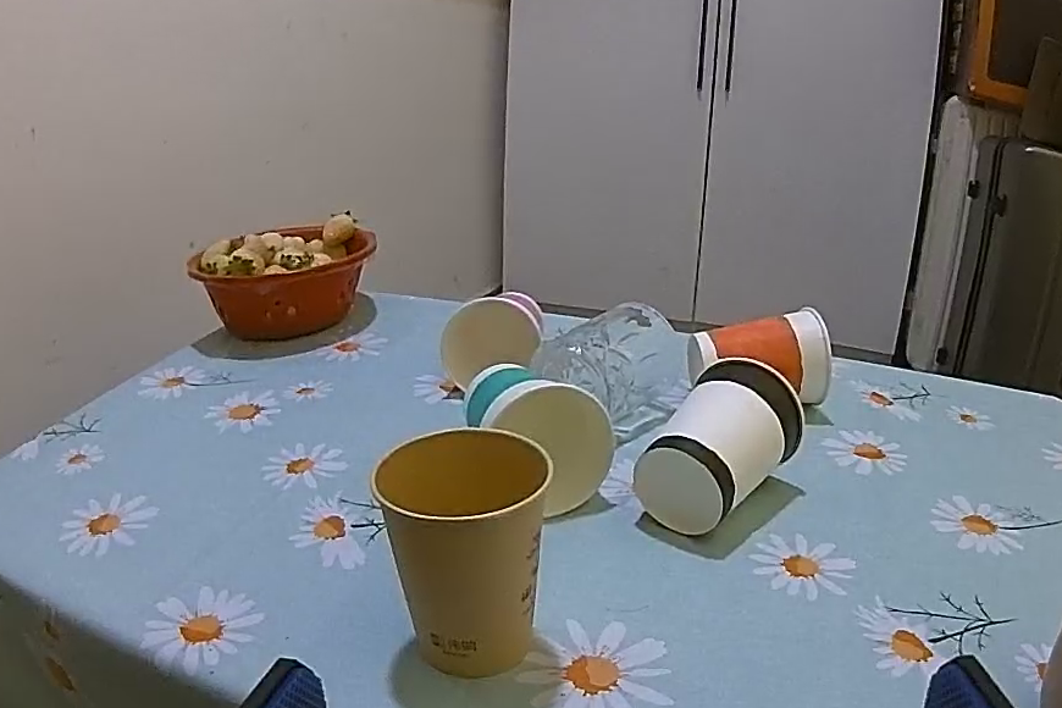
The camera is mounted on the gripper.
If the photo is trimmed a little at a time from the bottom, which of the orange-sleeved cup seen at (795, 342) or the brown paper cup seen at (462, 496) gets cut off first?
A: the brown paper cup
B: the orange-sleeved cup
A
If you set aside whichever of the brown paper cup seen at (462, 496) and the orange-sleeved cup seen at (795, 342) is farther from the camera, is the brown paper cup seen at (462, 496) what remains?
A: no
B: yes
B
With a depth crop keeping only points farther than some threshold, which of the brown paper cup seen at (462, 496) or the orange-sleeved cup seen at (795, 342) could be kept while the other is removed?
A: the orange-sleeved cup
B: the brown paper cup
A
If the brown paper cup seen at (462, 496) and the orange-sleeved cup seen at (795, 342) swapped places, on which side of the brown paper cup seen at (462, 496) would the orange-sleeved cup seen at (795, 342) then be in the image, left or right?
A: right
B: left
B
